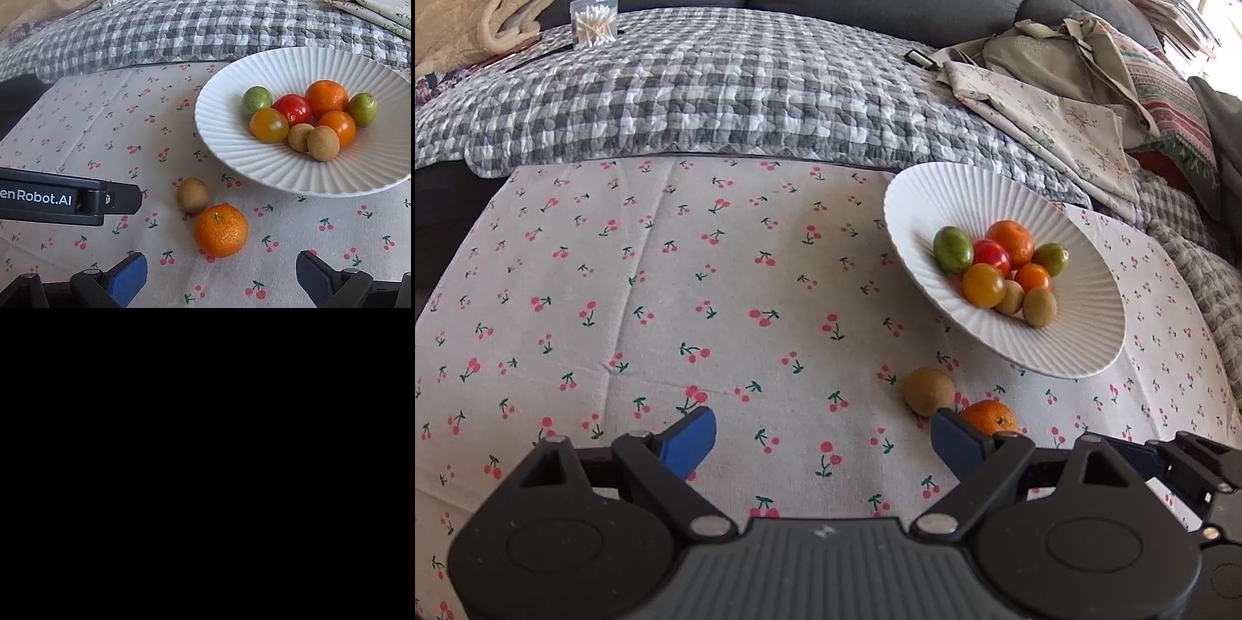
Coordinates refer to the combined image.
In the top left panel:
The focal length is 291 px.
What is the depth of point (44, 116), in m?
0.385
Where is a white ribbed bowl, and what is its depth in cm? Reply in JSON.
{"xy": [379, 167], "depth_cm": 19.4}
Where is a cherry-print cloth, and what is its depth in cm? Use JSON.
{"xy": [398, 229], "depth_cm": 19.0}
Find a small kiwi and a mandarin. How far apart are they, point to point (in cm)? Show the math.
Small kiwi: at (192, 195), depth ~ 21.7 cm
Mandarin: at (221, 231), depth ~ 18.9 cm
Offset across the image ~ 3.1 cm
Depth offset = 21.7 - 18.9 = 2.8 cm
Straight-line distance = sqrt(offset across the image**2 + depth offset**2) = sqrt(3.1**2 + 2.8**2) = 4.2 cm
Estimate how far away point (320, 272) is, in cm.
10.2
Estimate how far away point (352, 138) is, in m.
0.232
